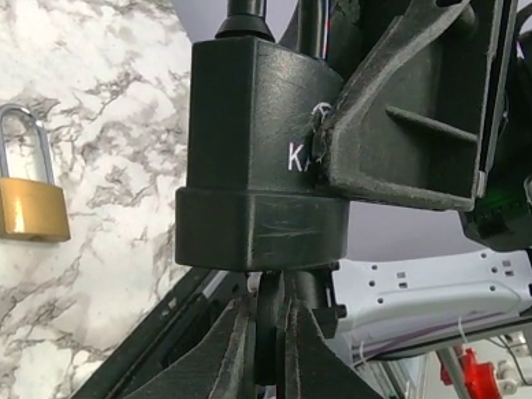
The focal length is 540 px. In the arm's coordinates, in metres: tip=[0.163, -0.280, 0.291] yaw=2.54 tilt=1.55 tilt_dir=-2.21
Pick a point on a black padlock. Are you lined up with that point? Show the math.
Black padlock: pixel (252, 211)
Spot straight below the gripper: left of the image
Gap right in the image: about -0.043 m, ignoring height (the point only appears right of the landing spot because of the viewpoint)
Gap up in the image: about -0.006 m
Image right, in the arm's axes = (cos(yaw), sin(yaw)) = (cos(2.54), sin(2.54)) = (-0.824, 0.566)
Image up, in the arm's axes = (-sin(yaw), cos(yaw)) = (-0.566, -0.824)
Move = gap right * image right + gap up * image up = -0.043 * (-0.824, 0.566) + (-0.006) * (-0.566, -0.824) = (0.039, -0.019) m
New position = tip + move = (0.163, -0.280) + (0.039, -0.019) = (0.202, -0.299) m
Distance to move = sqrt(0.039^2 + (-0.019)^2) = 0.043 m
Lined up (within 0.02 m)? 0.043 >= 0.02, so no
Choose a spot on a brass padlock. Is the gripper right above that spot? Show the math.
Brass padlock: pixel (30, 207)
Spot straight below the gripper: left of the image
Gap right in the image: about 0.044 m
Gap up in the image: about 0.194 m
Image right, in the arm's axes = (cos(yaw), sin(yaw)) = (cos(2.54), sin(2.54)) = (-0.824, 0.566)
Image up, in the arm's axes = (-sin(yaw), cos(yaw)) = (-0.566, -0.824)
Move = gap right * image right + gap up * image up = 0.044 * (-0.824, 0.566) + 0.194 * (-0.566, -0.824) = (-0.146, -0.135) m
New position = tip + move = (0.163, -0.280) + (-0.146, -0.135) = (0.017, -0.415) m
Distance to move = sqrt((-0.146)^2 + (-0.135)^2) = 0.199 m
Lined up (within 0.02 m)? 0.199 >= 0.02, so no
